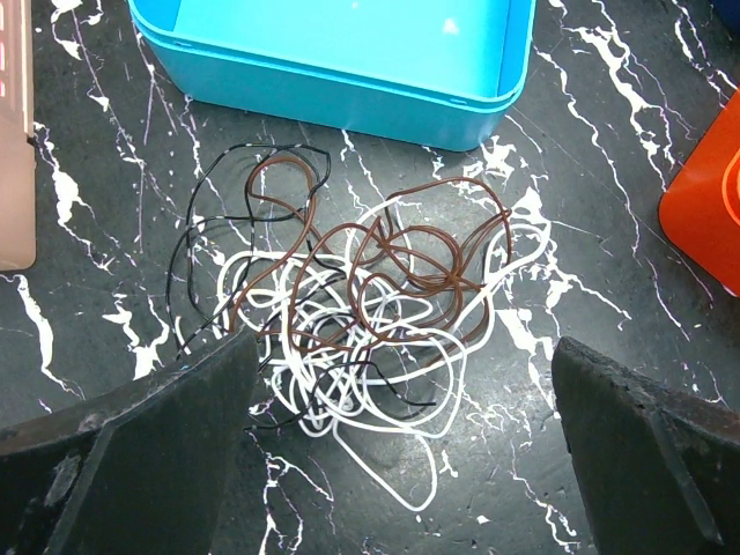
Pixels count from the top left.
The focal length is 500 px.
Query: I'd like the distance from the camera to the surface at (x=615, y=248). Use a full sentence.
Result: From the viewpoint of this photo, the surface at (x=615, y=248) is 11.2 in away.
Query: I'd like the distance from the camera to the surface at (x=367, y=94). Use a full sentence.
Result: From the viewpoint of this photo, the surface at (x=367, y=94) is 9.3 in away.
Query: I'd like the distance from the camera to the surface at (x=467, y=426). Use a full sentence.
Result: From the viewpoint of this photo, the surface at (x=467, y=426) is 10.5 in away.
